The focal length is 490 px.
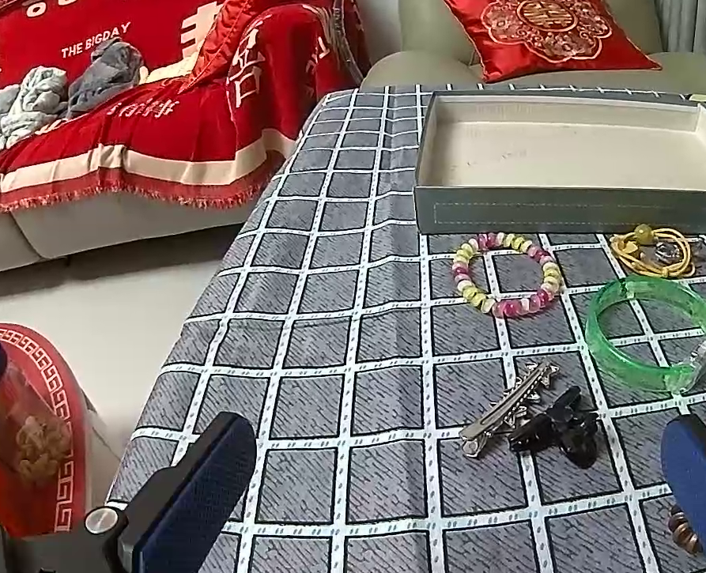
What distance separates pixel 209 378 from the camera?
0.248 m

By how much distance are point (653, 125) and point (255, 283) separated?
1.364ft

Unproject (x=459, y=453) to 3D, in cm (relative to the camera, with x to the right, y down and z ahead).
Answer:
(4.3, 7.0, 19.3)

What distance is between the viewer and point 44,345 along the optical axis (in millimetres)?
613

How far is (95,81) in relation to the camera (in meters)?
1.266

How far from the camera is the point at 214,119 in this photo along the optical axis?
1.001 m

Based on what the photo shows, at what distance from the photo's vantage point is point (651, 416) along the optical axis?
181mm

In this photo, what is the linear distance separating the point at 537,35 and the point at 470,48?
243 mm

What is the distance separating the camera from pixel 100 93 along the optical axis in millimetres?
1235

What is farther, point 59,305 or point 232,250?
point 59,305

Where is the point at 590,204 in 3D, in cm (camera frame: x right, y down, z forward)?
(14.7, -5.2, 27.7)

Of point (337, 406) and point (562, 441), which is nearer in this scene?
point (562, 441)

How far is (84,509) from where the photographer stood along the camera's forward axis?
413 millimetres

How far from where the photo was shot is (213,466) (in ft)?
0.310

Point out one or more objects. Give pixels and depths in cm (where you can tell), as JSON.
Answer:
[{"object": "empty grey tray", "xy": [602, 211], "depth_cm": 27.9}, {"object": "jar", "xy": [1, 416]}, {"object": "red sofa", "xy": [164, 16], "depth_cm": 137.5}, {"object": "green bangle", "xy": [650, 337]}, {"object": "pastel bead bracelet", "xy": [507, 274]}]

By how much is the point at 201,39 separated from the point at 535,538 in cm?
162.2

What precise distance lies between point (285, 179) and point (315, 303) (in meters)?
0.157

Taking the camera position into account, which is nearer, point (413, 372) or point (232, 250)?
point (413, 372)
